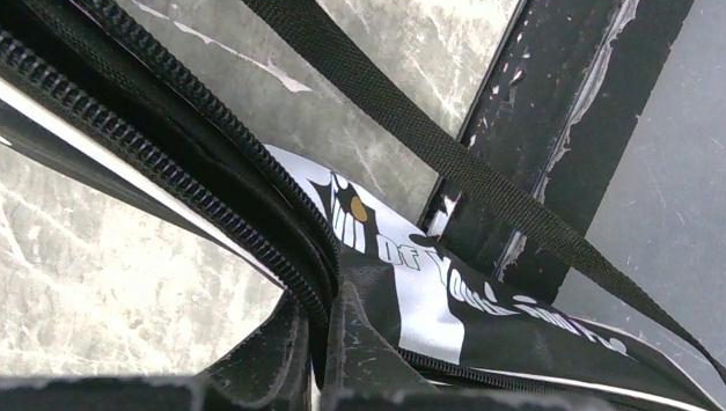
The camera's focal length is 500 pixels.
Prompt: Please tell me the depth of the spot at pixel (329,60) as seen from the camera. (Unit: meters)
Response: around 0.307 m

Prompt: Please verify whether the lens is less than 0.2 m from the spot at pixel (542,169). (yes/no)
Response: no

Prompt: please estimate depth for the spot at pixel (317,31)
(Unit: meters)
Response: around 0.301 m

Prompt: Camera distance of the spot at pixel (589,188), in meters?
Response: around 0.374 m

Prompt: how far is the spot at pixel (542,169) from the spot at pixel (329,60) in real life
(Unit: meters)
Response: around 0.171 m

Prompt: I'd like the distance from the camera to the spot at pixel (527,153). (Unit: meters)
Response: around 0.360 m

Prompt: How far from the spot at pixel (589,188) is the spot at pixel (323,12), in meters?
Response: around 0.228 m

Prompt: How far away does the spot at pixel (323,12) sit from the point where this was shot, in meters?
Response: around 0.303 m

